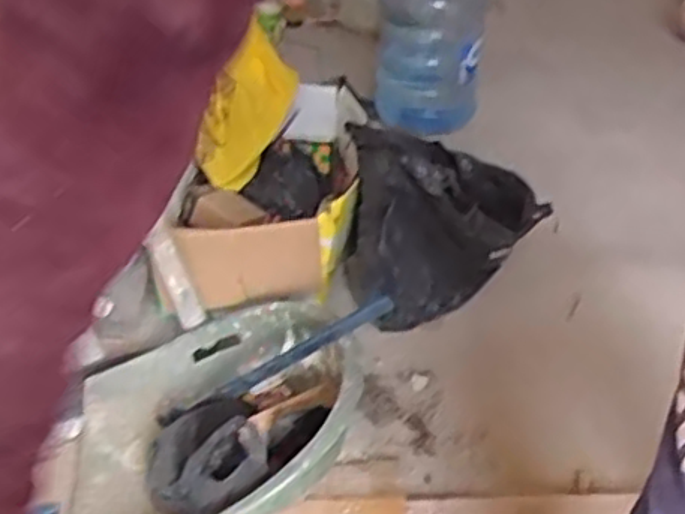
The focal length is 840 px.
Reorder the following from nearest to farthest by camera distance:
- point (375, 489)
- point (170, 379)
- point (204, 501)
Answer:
point (204, 501)
point (375, 489)
point (170, 379)

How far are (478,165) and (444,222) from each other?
0.138 metres

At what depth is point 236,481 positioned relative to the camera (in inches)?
38.72

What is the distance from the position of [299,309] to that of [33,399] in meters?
0.935

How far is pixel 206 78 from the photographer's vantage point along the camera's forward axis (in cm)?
31.9

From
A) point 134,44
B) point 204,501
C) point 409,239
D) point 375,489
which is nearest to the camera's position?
point 134,44

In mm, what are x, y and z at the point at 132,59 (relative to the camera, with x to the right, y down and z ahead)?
(-76, -72, 301)

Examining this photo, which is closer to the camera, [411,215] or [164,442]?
[164,442]

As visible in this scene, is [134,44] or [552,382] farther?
[552,382]

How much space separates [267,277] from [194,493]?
0.438m

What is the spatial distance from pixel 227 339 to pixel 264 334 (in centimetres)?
6.3

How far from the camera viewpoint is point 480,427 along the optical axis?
125.4 cm

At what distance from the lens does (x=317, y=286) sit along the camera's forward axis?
55.63 inches

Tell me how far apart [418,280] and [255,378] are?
0.381 metres

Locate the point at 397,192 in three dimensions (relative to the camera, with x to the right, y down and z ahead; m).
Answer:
(0.090, -0.105, 1.354)

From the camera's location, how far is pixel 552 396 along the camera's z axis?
4.332 ft

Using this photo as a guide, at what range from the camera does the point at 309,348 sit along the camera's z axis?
3.770ft

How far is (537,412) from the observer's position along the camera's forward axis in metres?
1.294

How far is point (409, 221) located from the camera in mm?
1377

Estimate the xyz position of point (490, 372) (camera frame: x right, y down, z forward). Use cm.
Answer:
(24.2, 18.8, 137.1)

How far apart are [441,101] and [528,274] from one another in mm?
656

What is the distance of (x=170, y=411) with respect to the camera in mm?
1209
